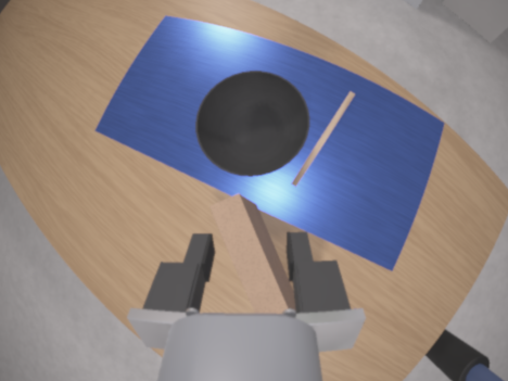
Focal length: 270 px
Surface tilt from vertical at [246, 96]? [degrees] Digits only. 42
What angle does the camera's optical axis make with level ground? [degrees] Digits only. 81
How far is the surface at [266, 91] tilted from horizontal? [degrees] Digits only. 54
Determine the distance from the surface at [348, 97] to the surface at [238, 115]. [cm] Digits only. 19.4
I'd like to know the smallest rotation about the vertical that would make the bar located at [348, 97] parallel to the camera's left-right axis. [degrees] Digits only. 57
